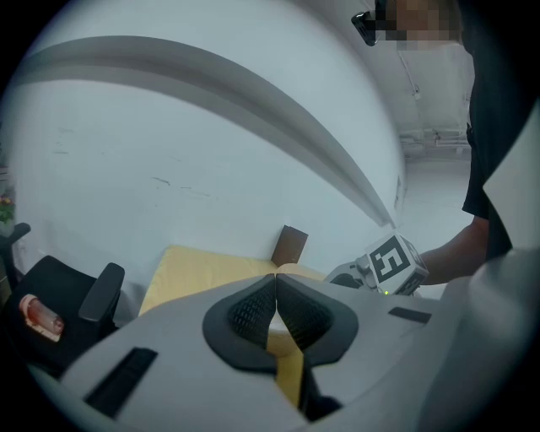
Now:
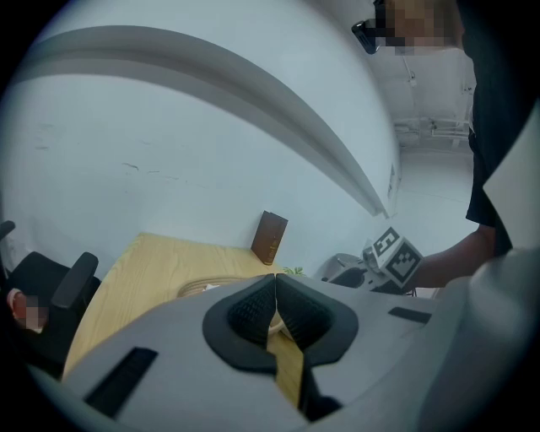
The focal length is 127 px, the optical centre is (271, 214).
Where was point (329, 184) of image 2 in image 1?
[340, 198]
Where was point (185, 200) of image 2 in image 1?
[214, 215]
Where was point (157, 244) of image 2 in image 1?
[188, 257]
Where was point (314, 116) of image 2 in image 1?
[329, 138]
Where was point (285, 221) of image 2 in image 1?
[305, 235]
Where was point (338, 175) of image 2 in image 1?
[348, 189]
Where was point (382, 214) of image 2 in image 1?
[389, 225]
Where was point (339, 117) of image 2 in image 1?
[351, 137]
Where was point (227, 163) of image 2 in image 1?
[253, 181]
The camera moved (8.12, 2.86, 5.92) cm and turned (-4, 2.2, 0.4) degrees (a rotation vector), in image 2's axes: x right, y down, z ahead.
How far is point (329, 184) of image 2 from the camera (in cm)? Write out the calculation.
Same point in image 1: (340, 198)
Lens distortion: small
Corrected for the turn = (340, 198) rotated by (4, -2.2, -0.4) degrees = (334, 189)
Disparity in x = 334 − 329 = 5 px, too small to triangulate
Depth by eye ≈ 93.4 cm
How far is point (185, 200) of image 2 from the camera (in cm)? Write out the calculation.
Same point in image 1: (214, 215)
Lens distortion: too large to triangulate
Depth by eye ≈ 45.9 cm
